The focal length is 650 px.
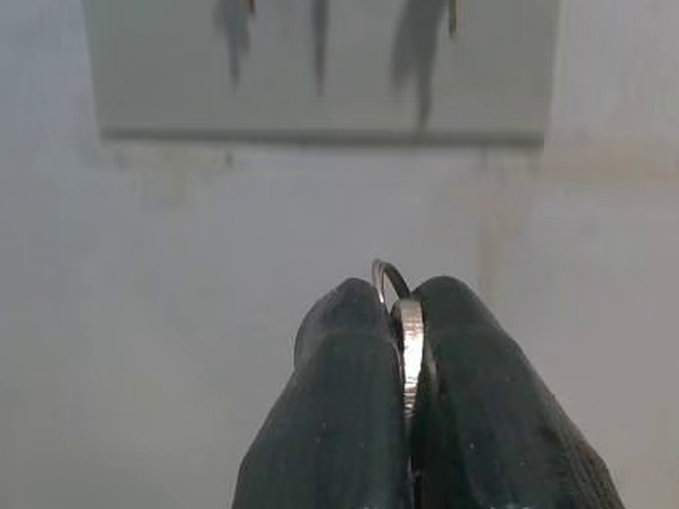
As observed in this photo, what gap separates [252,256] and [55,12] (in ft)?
0.705

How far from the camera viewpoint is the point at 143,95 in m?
0.452

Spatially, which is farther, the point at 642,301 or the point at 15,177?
the point at 15,177

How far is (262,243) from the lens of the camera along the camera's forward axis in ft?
1.549

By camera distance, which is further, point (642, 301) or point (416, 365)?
point (642, 301)

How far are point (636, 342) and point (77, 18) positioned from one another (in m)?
0.440

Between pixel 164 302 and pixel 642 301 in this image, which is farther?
pixel 164 302

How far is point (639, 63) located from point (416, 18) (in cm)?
13.3

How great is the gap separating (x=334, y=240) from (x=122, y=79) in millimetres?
184

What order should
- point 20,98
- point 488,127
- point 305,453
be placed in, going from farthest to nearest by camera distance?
point 20,98, point 488,127, point 305,453

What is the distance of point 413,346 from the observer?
80 mm

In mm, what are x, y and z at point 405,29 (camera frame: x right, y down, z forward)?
(40, -135, 395)

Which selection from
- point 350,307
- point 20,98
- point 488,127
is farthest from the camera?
point 20,98

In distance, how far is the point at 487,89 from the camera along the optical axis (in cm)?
39.8

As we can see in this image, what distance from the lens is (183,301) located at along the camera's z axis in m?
0.506

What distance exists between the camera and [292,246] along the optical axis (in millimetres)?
467

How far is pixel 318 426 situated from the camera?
0.064 meters

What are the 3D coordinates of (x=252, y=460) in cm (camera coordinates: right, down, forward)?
(-0.9, 2.1, 6.5)

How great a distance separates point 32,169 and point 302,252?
0.219 meters

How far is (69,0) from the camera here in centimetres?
44.3

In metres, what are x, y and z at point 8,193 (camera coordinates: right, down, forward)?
(-0.258, -0.047, 0.508)

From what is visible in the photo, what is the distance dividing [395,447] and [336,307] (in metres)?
0.027

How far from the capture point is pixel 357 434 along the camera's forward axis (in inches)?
2.45
